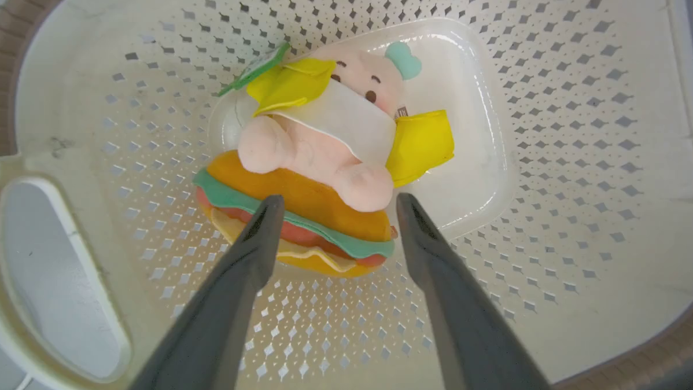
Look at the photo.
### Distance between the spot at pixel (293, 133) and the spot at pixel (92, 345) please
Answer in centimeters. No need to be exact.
36 cm.

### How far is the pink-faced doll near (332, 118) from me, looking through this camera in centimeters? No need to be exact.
18 cm.

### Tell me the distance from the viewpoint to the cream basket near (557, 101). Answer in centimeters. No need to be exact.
18 cm.

